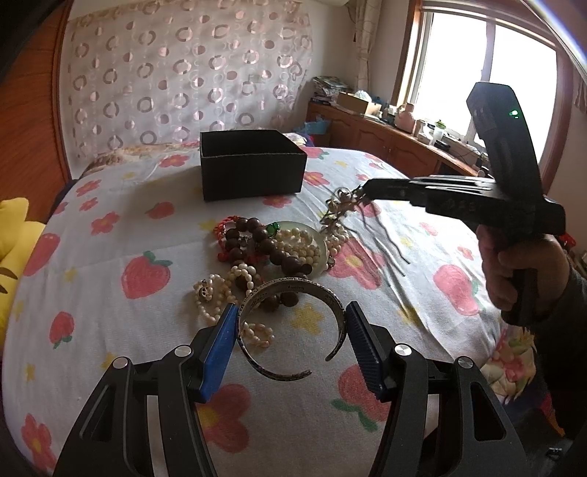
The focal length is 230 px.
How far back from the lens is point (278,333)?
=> Approx. 14.8 centimetres
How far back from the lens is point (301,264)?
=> Approx. 17.0 centimetres
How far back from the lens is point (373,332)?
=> Approx. 8.4 centimetres
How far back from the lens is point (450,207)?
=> Approx. 11.1 centimetres
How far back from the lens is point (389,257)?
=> Approx. 22.5 centimetres
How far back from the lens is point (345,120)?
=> Approx. 165.0 centimetres
